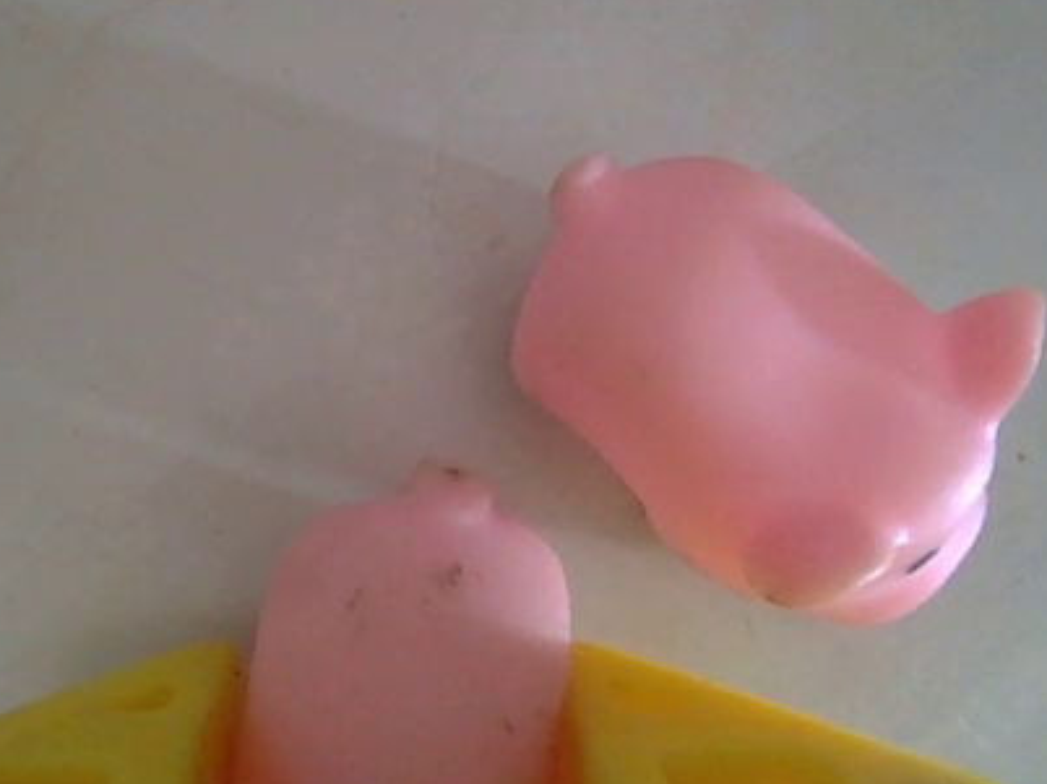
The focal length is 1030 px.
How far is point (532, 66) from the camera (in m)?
0.110
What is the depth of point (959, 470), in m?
0.080
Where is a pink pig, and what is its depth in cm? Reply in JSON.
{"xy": [800, 420], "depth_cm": 7.9}
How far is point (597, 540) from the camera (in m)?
0.102
